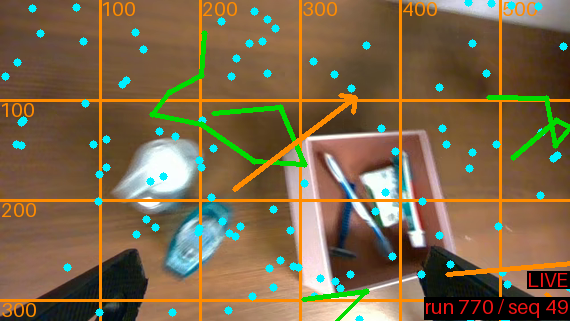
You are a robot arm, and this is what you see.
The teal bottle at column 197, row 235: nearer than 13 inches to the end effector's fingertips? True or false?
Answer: true
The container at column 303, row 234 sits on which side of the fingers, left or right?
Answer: From the hand's current position, the container at column 303, row 234 is to the right.
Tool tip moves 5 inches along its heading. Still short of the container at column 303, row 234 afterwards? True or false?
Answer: true
